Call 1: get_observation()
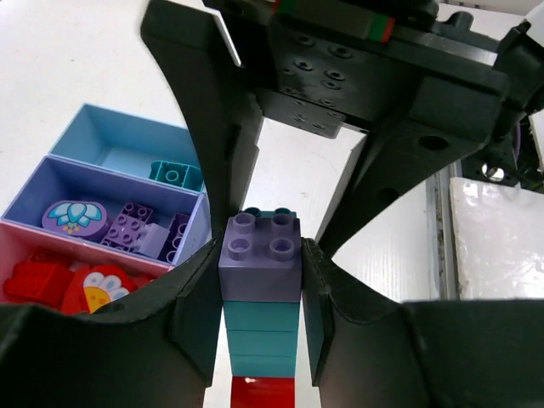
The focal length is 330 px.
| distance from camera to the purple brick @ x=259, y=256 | 5.0 inches |
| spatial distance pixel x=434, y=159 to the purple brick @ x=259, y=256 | 2.7 inches |
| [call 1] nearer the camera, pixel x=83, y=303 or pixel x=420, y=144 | Pixel x=420, y=144 |
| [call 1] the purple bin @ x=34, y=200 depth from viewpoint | 12.7 inches |
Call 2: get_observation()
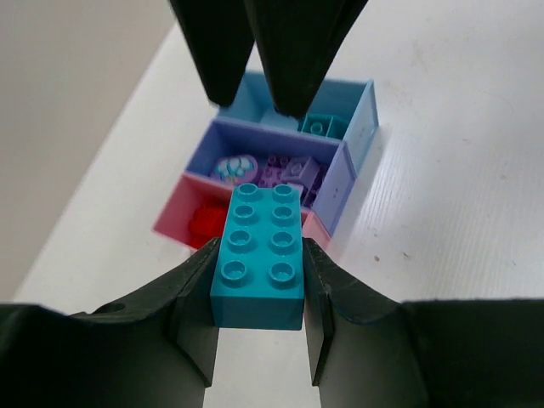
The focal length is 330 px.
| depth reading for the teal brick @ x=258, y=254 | 4.9 inches |
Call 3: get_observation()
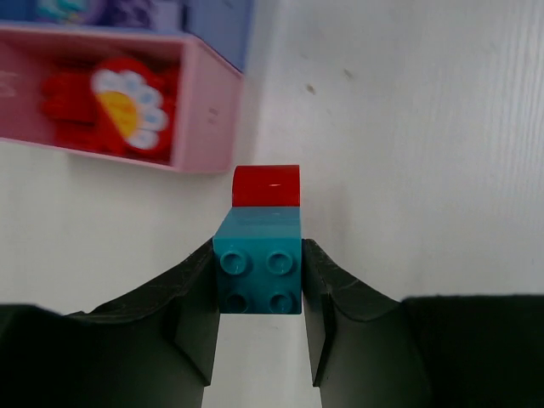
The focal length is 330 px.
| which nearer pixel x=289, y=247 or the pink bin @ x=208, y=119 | Pixel x=289, y=247 |
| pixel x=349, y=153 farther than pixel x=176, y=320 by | 6.1 inches |
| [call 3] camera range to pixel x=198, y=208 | 10.5 inches |
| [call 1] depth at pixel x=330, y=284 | 3.6 inches |
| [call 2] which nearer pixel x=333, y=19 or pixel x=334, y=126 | Pixel x=333, y=19 |
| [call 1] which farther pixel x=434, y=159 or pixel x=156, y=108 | Pixel x=156, y=108 |
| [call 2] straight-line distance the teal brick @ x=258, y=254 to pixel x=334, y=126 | 10.6 inches |
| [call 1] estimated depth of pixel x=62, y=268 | 11.8 inches |
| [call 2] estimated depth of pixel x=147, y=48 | 23.8 inches |
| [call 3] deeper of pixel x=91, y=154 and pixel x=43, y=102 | Pixel x=43, y=102 |
